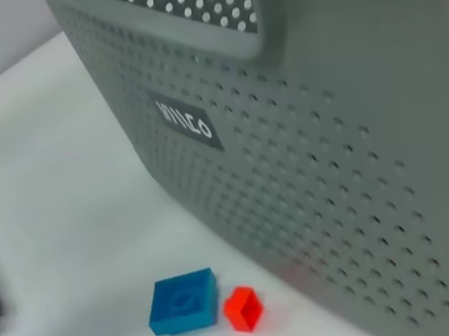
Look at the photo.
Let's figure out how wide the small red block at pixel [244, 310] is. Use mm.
18 mm
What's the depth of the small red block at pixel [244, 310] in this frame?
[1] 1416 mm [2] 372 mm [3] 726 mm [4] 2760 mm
[2]
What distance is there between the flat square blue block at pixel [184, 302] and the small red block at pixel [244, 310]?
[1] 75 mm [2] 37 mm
[2]
